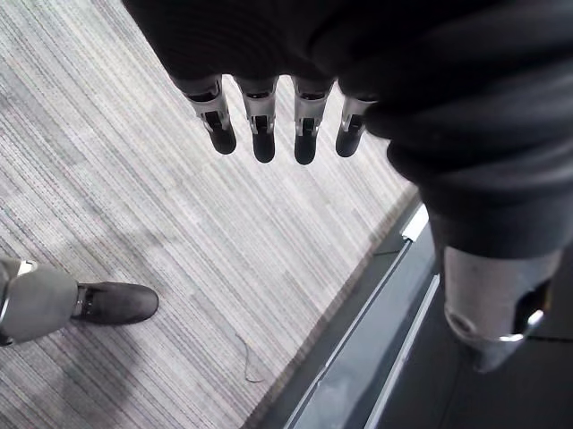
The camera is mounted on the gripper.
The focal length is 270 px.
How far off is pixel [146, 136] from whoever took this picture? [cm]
52.6 cm

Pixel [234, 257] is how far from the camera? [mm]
557 mm

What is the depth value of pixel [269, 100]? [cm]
13.8 cm

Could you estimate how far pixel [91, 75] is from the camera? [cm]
50.1 cm

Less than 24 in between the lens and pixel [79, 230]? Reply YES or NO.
YES

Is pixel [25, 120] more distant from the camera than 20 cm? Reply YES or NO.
YES

